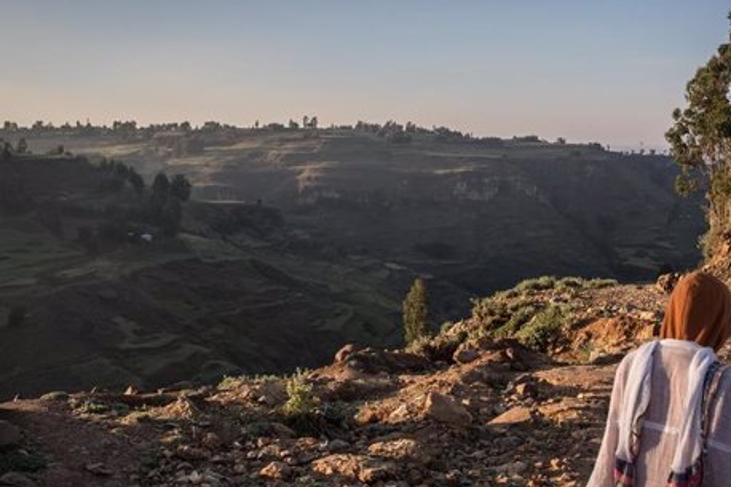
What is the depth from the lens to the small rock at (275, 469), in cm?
561.1
